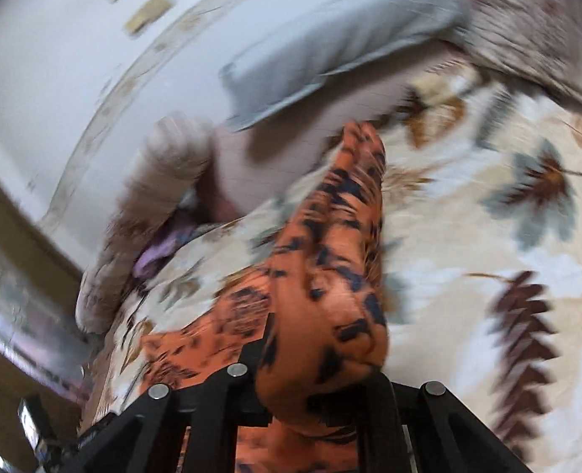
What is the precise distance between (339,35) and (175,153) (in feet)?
1.220

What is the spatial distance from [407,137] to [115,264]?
67.9 centimetres

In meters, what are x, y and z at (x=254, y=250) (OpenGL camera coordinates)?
(-0.064, -0.024, -0.450)

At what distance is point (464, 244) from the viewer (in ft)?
0.685

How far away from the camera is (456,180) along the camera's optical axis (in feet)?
0.845

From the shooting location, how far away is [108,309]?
0.621 m

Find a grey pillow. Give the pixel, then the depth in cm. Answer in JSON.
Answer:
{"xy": [330, 51], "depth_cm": 37.7}

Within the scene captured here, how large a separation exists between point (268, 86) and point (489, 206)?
0.395 m

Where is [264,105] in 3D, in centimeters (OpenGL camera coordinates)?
(-4.8, 24.1, -42.9)

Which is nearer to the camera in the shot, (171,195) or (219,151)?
(171,195)

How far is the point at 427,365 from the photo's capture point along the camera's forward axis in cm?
15.7

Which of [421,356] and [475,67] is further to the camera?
[475,67]

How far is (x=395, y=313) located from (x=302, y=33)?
471 mm

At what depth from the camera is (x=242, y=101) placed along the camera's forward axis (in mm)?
423

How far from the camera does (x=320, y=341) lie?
5.9 cm

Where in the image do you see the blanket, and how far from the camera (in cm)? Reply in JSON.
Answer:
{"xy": [498, 224], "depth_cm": 19.3}

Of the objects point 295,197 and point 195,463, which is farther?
point 295,197

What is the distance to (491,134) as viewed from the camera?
26.5cm

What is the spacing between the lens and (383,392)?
0.060 meters
